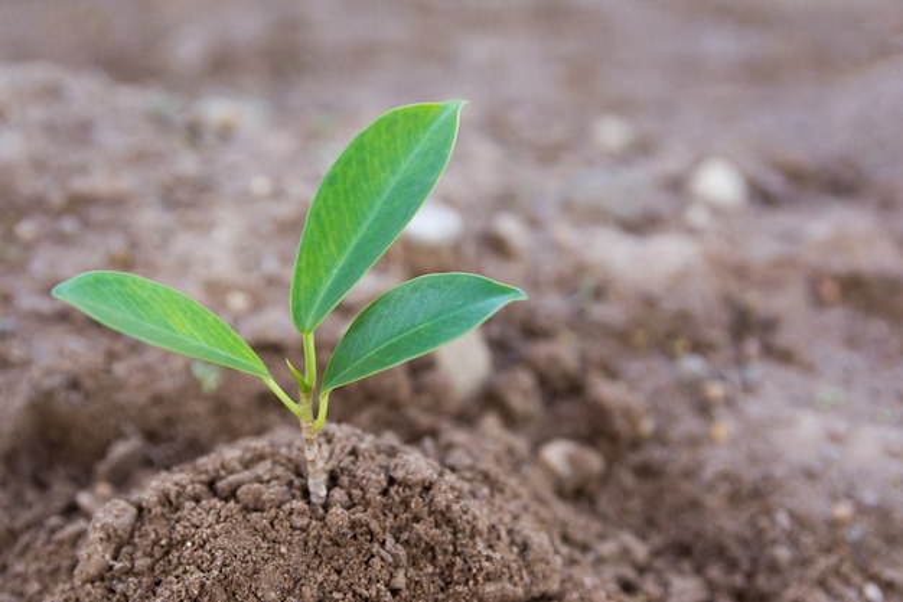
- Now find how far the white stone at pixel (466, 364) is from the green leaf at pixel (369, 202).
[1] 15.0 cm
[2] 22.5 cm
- [1]
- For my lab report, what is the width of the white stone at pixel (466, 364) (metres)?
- 0.020 m
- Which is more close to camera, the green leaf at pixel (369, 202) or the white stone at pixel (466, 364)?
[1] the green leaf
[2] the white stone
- [1]
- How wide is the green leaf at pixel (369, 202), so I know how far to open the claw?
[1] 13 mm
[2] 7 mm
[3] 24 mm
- [3]
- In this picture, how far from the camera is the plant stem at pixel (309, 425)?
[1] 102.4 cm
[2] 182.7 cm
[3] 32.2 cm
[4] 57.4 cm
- [3]
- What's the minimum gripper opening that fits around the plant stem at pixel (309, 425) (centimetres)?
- 0.5 cm
